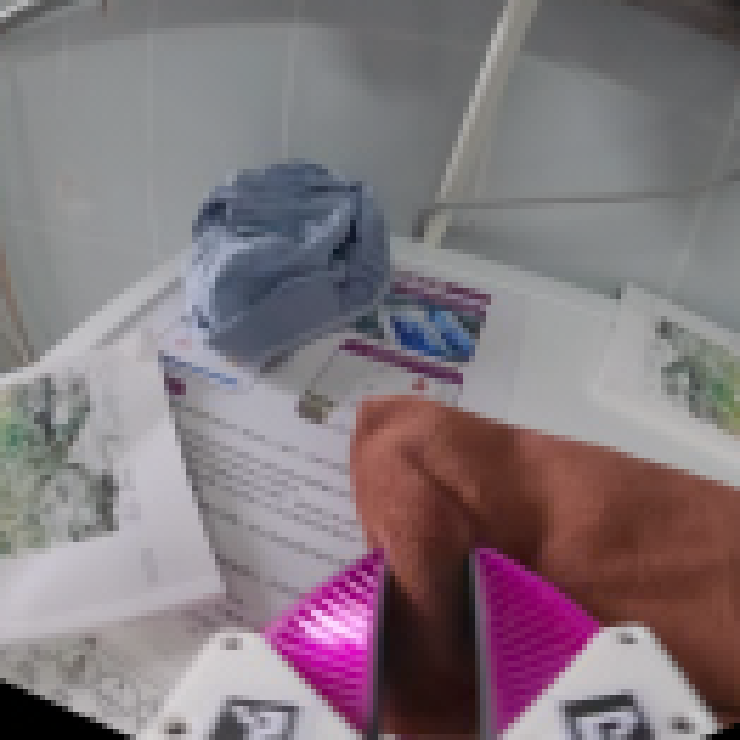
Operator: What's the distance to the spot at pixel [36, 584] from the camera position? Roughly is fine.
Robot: 18 cm
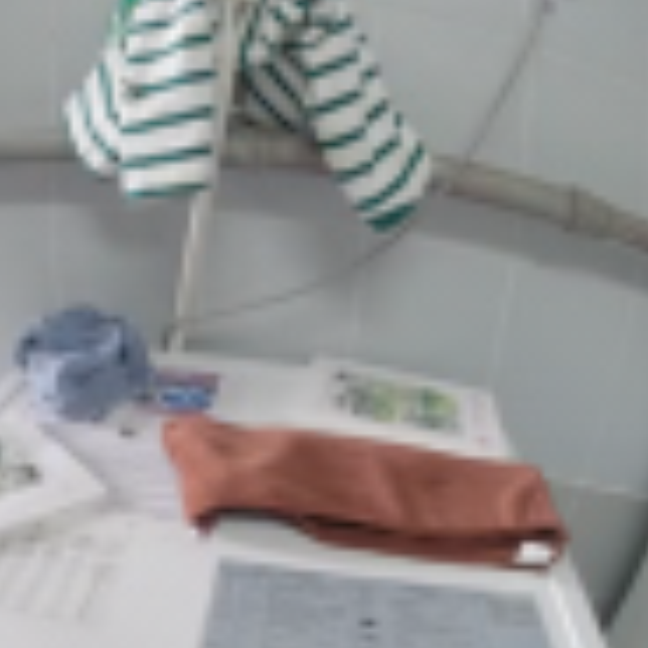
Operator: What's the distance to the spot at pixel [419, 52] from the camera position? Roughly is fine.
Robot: 73 cm
